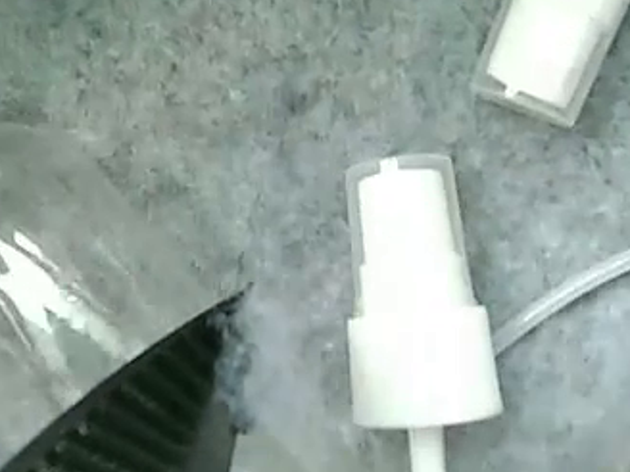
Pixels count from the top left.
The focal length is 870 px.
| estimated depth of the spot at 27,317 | 170 millimeters |
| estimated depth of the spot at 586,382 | 155 millimeters |
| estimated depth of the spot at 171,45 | 166 millimeters |
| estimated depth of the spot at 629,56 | 154 millimeters |
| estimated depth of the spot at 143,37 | 167 millimeters |
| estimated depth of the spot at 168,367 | 118 millimeters |
